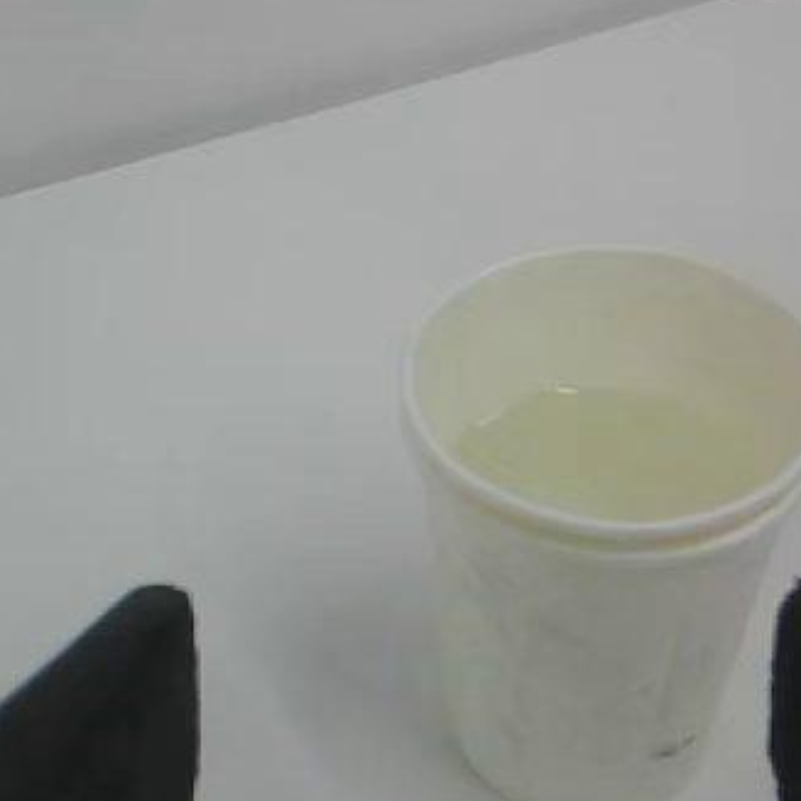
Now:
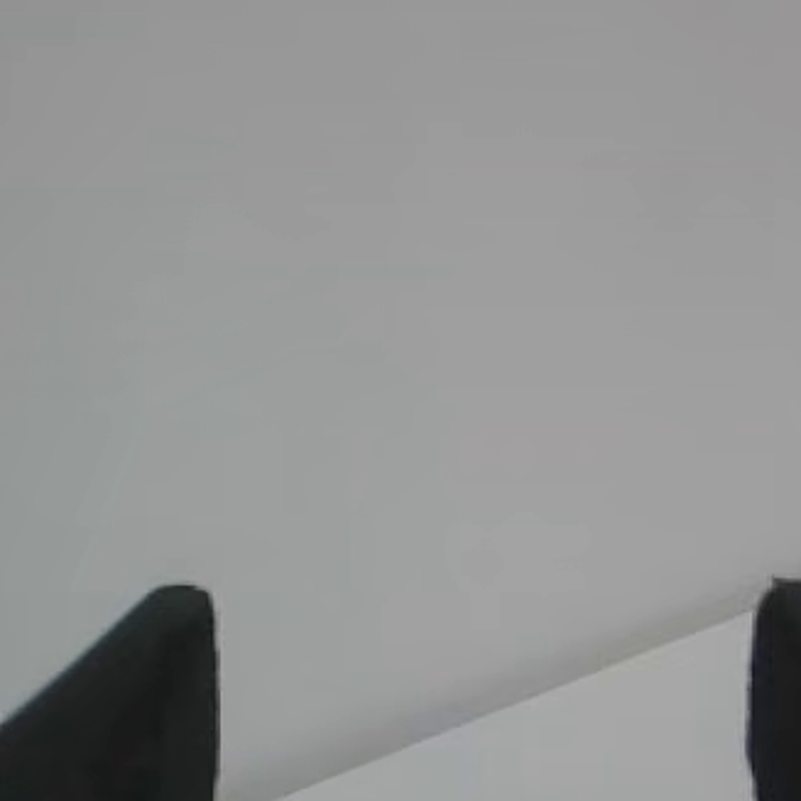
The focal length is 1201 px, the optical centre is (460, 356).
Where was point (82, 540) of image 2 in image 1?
out of view
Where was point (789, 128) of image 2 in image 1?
out of view
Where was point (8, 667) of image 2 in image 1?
out of view
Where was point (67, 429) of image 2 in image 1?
out of view
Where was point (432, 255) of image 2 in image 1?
out of view
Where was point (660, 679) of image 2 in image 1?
[626, 60]
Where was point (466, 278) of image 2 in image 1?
out of view
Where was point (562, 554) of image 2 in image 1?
out of view
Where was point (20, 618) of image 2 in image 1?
out of view
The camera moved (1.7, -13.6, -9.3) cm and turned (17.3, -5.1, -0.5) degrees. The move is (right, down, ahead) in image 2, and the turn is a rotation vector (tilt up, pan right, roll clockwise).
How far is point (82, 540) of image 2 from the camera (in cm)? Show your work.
Match in image 1: out of view, so can't triangulate
Depth ≈ 47.6 cm
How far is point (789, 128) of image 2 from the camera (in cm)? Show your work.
Match in image 1: out of view, so can't triangulate
Depth ≈ 58.1 cm
